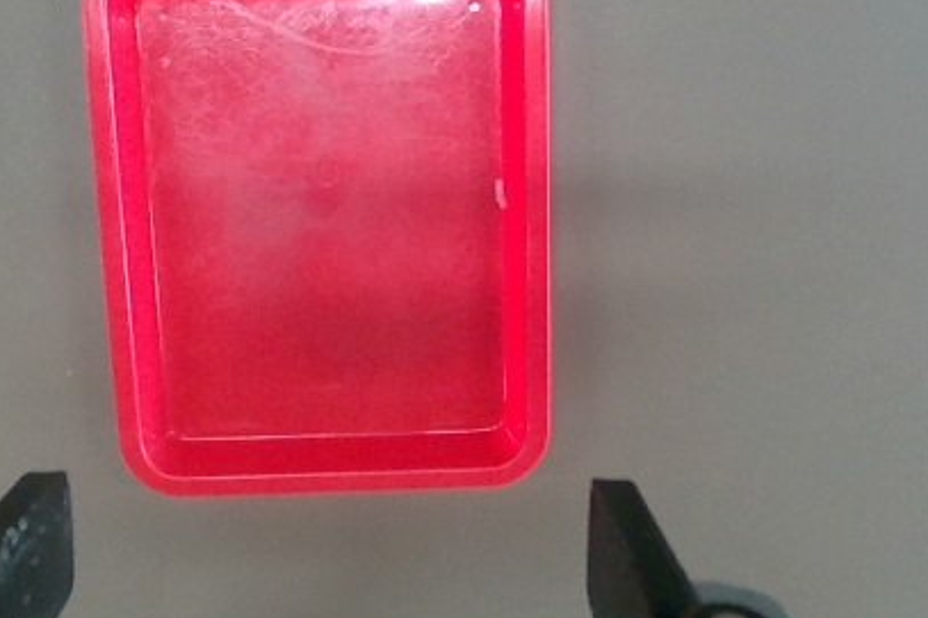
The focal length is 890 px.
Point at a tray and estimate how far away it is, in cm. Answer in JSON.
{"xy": [318, 108], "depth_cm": 53.7}
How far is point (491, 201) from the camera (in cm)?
54.7
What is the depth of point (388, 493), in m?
0.58
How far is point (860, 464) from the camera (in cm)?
57.6
